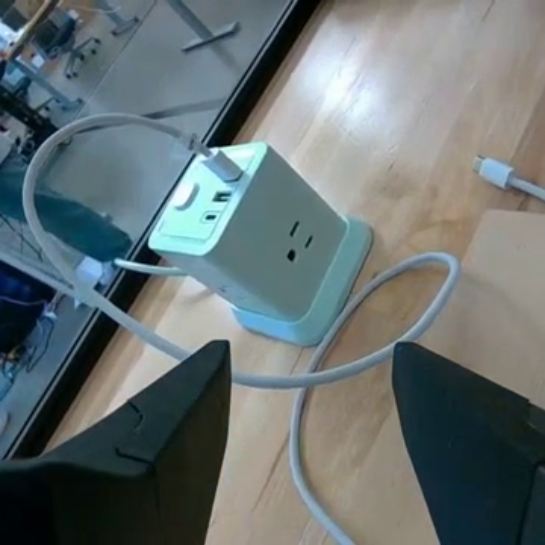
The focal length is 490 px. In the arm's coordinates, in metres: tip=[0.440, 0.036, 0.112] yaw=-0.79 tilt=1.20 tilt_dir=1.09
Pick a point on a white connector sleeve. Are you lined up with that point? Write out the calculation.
White connector sleeve: pixel (494, 168)
Spot straight below the gripper: (497, 498)
Gap right in the picture ≈ 0.048 m
Gap up in the picture ≈ 0.140 m
Picture right, in the arm's axes = (cos(yaw), sin(yaw)) = (cos(-0.79), sin(-0.79)) = (0.704, -0.710)
Picture up, in the arm's axes = (-sin(yaw), cos(yaw)) = (0.710, 0.704)
Move = gap right × picture right + gap up × picture up = 0.048 × (0.704, -0.710) + 0.140 × (0.710, 0.704) = (0.133, 0.064) m
Goal = tip + move = (0.440, 0.036) + (0.133, 0.064) = (0.573, 0.100) m
Length of the move = √(0.133² + 0.064²) = 0.148 m
Lined up (within 0.02 m)? 0.148 ≥ 0.02, so no
